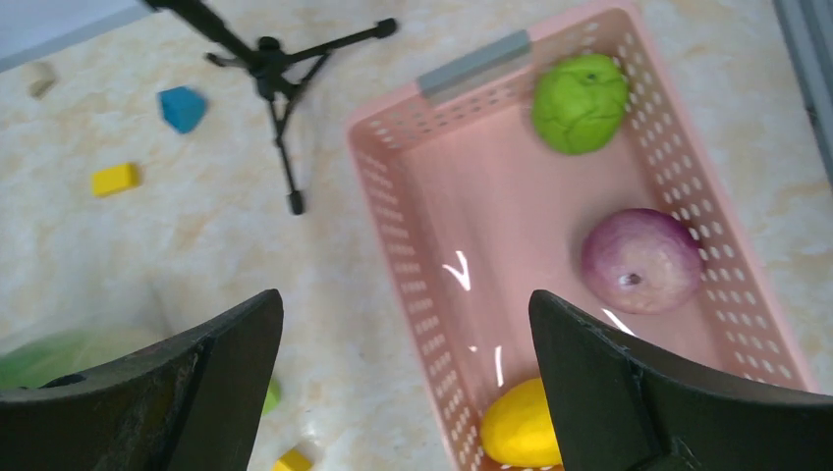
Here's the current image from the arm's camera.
### Turn the image upside down: which of the yellow lemon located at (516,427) or the yellow brick located at (117,179) would now appear lower?
the yellow brick

### Suppose the yellow lemon is pushed on its left side, camera view. Does it slide toward the blue block located at (183,105)?
no

### If you walked around to the far side and faced the camera, would the blue block located at (183,105) be on your right or left relative to the yellow lemon?
right

### In a top-to-bottom list of what's in the photo, would the yellow brick located at (117,179) be placed ahead of the yellow lemon?
yes

### Moving straight from the camera at a steady speed, which of the blue block located at (183,105) or the yellow lemon would be reached sooner?
the yellow lemon

